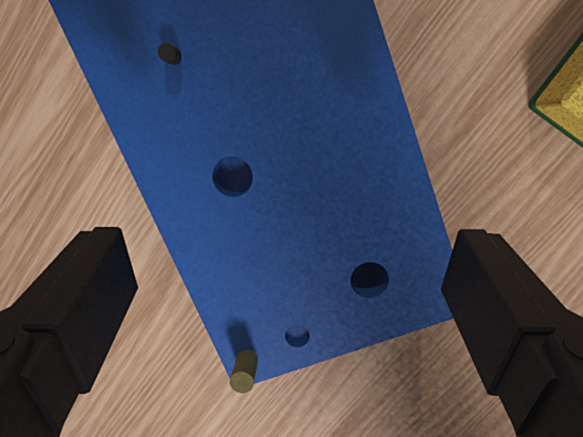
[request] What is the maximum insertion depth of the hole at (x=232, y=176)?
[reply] 10 millimetres.
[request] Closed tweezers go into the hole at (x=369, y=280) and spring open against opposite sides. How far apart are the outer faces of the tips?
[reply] 16 millimetres.
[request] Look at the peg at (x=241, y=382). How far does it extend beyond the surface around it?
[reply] 16 millimetres.
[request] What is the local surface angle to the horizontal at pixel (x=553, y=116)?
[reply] 89°.
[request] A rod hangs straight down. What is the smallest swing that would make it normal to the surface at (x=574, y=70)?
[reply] 90°.
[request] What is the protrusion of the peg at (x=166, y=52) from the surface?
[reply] 7 millimetres.
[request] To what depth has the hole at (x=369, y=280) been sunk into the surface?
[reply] 18 millimetres.
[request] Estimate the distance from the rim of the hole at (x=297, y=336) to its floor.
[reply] 4 millimetres.
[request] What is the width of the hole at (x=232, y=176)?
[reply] 16 millimetres.
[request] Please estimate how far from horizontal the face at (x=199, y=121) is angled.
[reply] 0°.
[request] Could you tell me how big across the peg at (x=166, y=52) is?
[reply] 6 millimetres.
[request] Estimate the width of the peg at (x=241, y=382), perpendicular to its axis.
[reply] 10 millimetres.
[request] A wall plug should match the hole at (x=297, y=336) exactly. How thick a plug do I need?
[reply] 11 millimetres.
